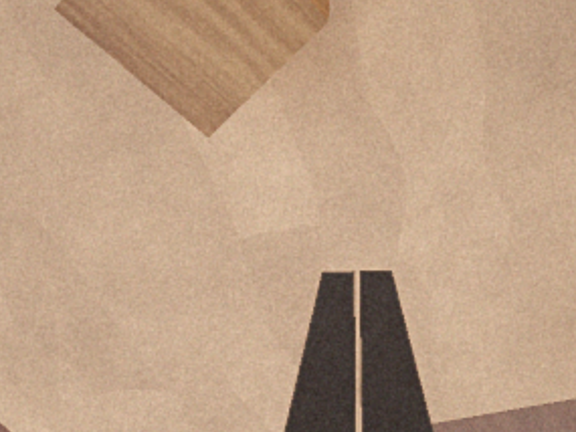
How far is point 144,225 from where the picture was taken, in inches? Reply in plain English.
Seen from the camera, point 144,225 lies at a depth of 6.2 inches.

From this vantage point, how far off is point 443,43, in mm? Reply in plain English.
The range from the camera to point 443,43 is 114 millimetres.

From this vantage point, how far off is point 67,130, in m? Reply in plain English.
Point 67,130 has a depth from the camera of 0.140 metres.

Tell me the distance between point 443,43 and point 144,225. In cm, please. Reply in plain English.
The 3D distance between point 443,43 and point 144,225 comes to 10.9 centimetres.

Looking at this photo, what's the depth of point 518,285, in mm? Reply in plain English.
The estimated depth of point 518,285 from the camera is 159 millimetres.

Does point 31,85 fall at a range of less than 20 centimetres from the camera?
yep

